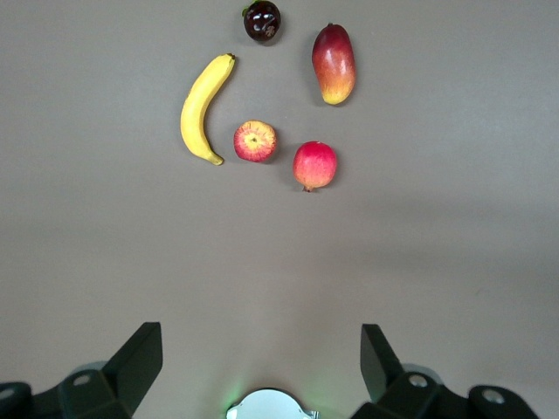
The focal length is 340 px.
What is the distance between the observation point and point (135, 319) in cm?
71.9

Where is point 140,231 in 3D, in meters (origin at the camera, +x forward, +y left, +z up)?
(0.679, 0.286, -0.037)

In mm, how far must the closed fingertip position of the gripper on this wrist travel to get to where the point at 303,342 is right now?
576

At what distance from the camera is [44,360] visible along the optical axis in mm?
757

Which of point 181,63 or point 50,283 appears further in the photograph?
point 50,283

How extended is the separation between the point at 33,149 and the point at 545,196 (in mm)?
969

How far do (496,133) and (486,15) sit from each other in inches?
7.62

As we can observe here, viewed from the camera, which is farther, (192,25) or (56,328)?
(56,328)

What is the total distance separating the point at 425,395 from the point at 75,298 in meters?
0.800

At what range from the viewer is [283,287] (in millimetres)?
679

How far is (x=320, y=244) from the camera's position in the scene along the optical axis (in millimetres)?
655

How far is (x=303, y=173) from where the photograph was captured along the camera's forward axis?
0.565 meters

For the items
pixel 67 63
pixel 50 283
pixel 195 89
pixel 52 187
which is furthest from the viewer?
pixel 50 283

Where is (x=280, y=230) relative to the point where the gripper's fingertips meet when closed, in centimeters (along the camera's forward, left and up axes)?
(49.1, -0.7, 3.0)

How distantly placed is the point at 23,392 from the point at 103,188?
2.105 feet

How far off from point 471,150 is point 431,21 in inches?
9.07

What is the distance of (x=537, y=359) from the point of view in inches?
26.27

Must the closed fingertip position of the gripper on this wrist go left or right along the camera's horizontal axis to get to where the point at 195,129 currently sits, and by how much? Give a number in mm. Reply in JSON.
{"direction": "left", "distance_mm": 142}

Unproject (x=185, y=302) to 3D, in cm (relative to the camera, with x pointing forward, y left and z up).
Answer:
(70.2, 20.1, -18.6)

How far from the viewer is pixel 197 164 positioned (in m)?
0.642

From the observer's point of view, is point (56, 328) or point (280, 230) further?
point (56, 328)

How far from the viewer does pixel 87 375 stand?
105mm

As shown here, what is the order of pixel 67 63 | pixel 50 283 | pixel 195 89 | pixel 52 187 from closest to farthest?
pixel 195 89 < pixel 67 63 < pixel 52 187 < pixel 50 283

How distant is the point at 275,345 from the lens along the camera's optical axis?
70.6cm

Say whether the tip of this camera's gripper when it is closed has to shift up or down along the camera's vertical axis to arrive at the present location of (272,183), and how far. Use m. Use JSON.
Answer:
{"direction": "up", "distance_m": 0.118}

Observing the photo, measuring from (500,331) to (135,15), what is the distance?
907 millimetres

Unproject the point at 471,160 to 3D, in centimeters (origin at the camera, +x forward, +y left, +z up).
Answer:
(60.1, -33.8, 9.5)
